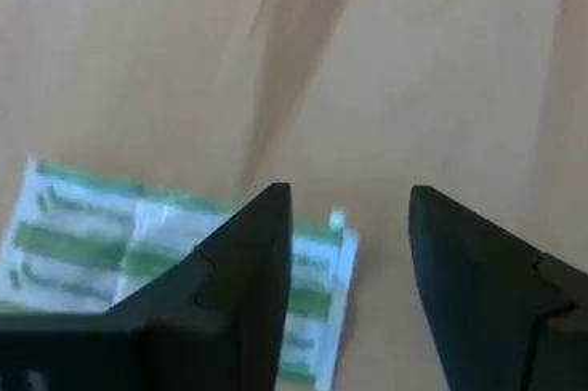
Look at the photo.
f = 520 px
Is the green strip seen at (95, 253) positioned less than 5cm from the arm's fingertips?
No.

